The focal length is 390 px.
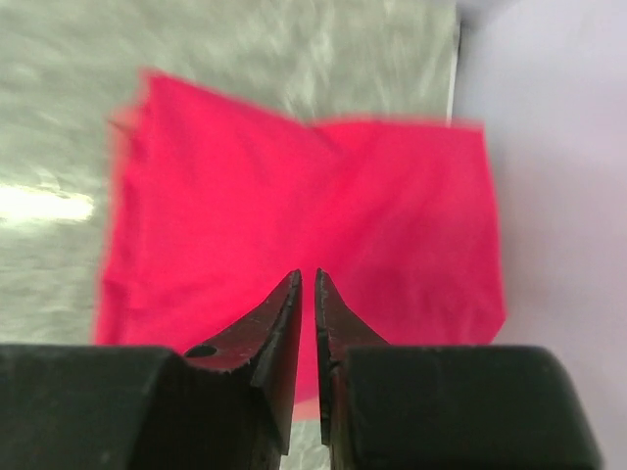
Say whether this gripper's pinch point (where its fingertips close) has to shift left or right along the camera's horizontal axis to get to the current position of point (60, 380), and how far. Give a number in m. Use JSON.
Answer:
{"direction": "left", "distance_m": 0.017}

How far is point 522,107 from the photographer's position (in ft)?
1.032

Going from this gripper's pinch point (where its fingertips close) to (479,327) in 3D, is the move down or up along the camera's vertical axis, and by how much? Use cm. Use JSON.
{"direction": "down", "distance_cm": 4.6}

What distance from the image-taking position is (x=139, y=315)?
22.4 cm

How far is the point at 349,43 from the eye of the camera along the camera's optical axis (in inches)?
12.72

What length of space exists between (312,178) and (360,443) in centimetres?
23.1

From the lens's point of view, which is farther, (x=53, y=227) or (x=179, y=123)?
(x=53, y=227)

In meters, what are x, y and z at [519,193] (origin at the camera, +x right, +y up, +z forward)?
(0.160, 0.032, 0.309)

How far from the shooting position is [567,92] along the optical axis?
0.901 feet

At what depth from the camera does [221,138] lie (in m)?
0.234

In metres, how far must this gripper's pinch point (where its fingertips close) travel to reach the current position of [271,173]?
0.114

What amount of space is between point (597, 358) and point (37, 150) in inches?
15.27

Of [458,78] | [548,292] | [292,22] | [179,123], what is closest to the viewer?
[179,123]

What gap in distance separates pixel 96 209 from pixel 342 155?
0.176 meters

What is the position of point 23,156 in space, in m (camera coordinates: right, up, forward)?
(-0.200, 0.052, 0.255)

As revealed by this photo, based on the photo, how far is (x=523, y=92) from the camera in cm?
31.5

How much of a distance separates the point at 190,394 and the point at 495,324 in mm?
262

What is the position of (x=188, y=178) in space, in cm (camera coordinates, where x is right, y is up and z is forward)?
(-8.0, 3.3, 23.1)

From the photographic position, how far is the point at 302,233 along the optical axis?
0.823 feet

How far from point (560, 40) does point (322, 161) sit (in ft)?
0.669

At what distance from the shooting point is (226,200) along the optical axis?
0.238 meters

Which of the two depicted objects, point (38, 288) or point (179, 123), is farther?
point (38, 288)

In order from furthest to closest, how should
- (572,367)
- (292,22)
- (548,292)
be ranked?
(292,22) → (548,292) → (572,367)

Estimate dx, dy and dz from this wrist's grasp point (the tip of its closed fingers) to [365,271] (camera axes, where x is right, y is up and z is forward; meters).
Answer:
(0.034, -0.007, 0.103)

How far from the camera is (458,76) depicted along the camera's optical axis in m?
0.399

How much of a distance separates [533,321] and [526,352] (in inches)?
11.46

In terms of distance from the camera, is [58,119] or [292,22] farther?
[292,22]
